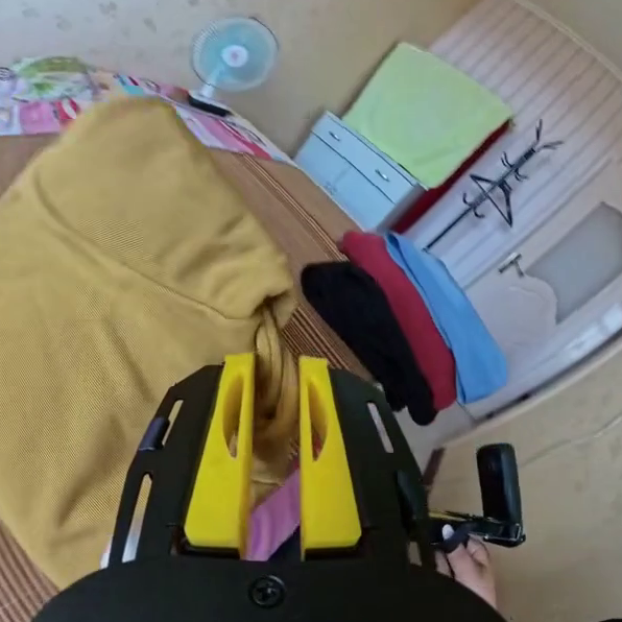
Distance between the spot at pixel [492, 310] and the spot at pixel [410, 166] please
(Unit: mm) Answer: 1107 millimeters
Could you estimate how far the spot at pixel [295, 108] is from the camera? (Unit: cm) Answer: 168.8 centimeters
